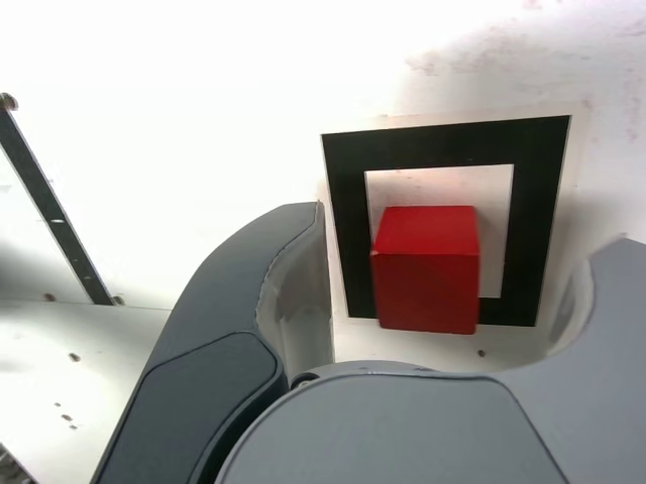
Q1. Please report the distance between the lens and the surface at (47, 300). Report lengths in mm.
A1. 296 mm

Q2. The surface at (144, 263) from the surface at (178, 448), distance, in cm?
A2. 21.0 cm

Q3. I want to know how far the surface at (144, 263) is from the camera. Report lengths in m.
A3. 0.247 m

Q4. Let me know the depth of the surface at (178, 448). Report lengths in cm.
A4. 5.8 cm

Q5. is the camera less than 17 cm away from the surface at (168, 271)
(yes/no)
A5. no

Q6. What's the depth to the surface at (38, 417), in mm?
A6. 417 mm

